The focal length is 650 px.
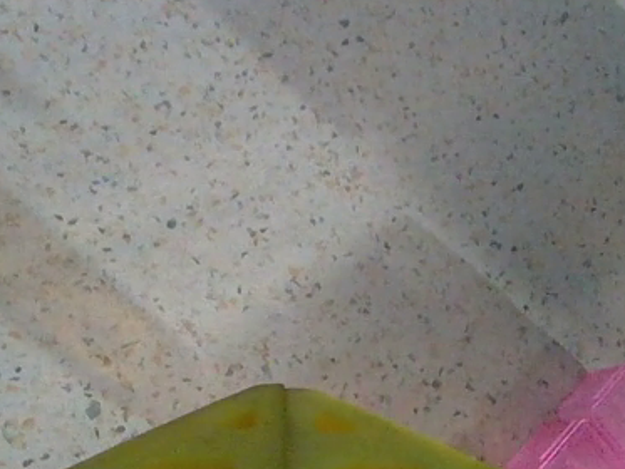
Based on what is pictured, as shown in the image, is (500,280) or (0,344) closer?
(0,344)

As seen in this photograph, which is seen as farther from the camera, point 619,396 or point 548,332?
point 548,332

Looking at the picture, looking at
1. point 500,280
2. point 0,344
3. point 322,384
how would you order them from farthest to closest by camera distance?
1. point 500,280
2. point 322,384
3. point 0,344

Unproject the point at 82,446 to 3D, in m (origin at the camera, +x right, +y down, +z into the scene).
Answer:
(-0.068, 0.062, 0.193)

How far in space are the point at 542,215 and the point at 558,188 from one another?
0.02 m

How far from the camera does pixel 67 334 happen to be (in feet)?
0.65

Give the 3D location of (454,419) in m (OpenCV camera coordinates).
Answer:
(0.048, 0.062, 0.229)

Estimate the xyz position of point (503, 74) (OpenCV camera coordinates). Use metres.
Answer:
(0.081, -0.068, 0.277)

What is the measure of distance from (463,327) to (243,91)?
11.7 centimetres

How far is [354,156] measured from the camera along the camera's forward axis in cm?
24.5

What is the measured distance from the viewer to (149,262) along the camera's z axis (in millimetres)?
212

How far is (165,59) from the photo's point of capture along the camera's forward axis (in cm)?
23.3

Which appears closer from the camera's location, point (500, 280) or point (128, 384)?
point (128, 384)

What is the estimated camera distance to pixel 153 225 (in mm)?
216

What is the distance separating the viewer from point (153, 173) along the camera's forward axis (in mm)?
221

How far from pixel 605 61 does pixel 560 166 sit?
0.06 metres

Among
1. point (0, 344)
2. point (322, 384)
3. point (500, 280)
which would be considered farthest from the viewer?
point (500, 280)

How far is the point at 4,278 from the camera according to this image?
0.20 meters

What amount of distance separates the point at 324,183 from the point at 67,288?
96mm

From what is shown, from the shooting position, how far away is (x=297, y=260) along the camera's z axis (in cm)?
22.8

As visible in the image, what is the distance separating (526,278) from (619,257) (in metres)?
0.04

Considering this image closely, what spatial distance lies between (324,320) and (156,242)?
2.45 inches

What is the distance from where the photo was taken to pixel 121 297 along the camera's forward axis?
8.14 inches
